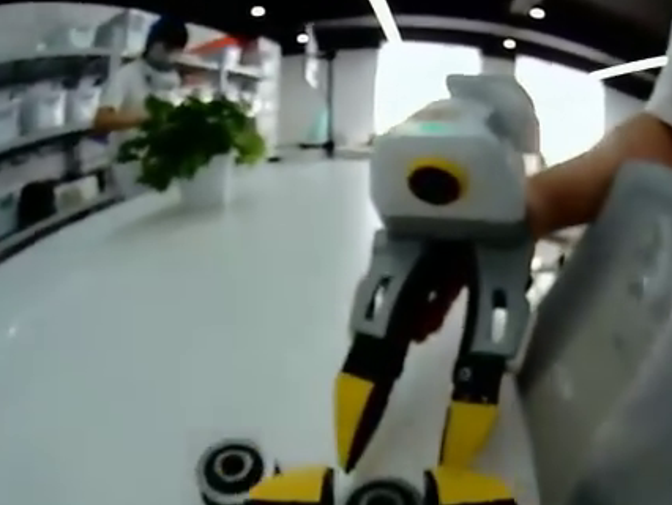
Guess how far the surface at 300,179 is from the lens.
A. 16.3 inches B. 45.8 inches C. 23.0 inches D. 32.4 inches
B
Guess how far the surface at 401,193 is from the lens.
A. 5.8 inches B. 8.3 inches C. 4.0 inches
A
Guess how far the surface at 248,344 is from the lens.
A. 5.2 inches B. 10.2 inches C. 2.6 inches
B
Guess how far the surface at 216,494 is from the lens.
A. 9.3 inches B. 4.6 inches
B
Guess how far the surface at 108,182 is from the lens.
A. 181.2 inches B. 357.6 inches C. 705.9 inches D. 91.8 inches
D
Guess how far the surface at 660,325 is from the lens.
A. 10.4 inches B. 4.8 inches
B
